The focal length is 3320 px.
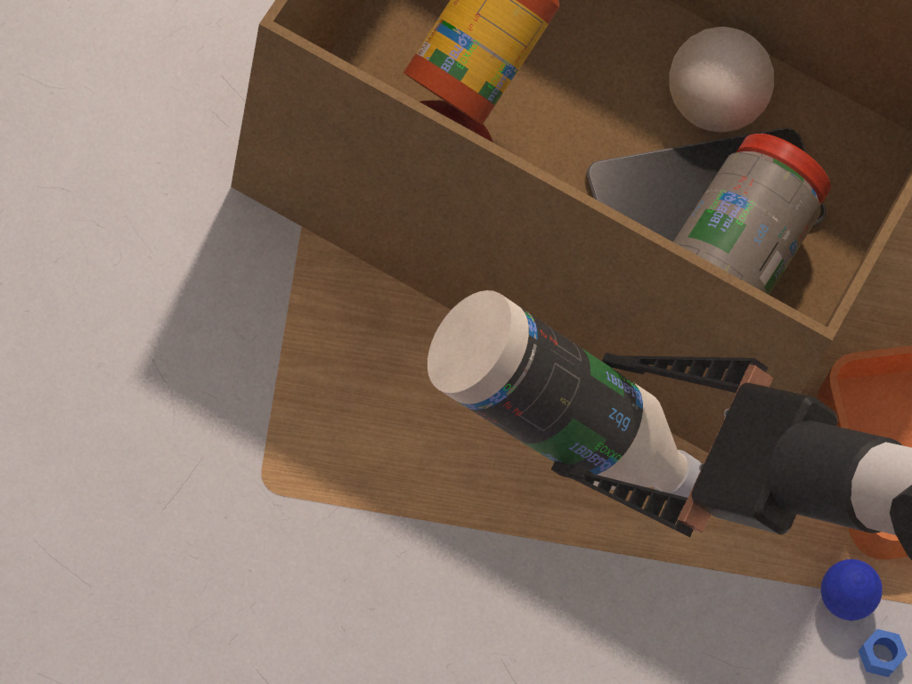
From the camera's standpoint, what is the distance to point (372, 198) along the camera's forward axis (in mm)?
2149

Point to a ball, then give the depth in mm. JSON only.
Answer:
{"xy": [851, 590], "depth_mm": 2136}

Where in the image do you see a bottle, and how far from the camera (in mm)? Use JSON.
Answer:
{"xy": [555, 395], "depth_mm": 1915}

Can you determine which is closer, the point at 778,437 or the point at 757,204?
the point at 778,437

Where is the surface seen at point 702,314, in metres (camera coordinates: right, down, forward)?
(0.153, -0.017, 2.057)

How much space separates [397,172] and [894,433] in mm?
391

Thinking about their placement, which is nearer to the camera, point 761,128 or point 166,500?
point 166,500

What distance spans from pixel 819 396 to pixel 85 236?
0.502 meters

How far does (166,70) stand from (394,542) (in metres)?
0.372

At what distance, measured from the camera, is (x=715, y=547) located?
7.142ft

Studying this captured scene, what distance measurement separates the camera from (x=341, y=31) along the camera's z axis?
228.4 centimetres

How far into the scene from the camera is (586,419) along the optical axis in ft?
6.340

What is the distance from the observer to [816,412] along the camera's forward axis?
1.822 metres

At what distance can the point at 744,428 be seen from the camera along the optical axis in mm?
1841

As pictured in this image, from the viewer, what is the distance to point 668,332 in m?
2.097

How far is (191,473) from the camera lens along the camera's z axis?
2147 mm

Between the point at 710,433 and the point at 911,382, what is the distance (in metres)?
0.158

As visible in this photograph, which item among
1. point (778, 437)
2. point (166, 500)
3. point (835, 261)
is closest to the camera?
point (778, 437)

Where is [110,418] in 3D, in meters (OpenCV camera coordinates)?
(-0.224, 0.049, 2.155)
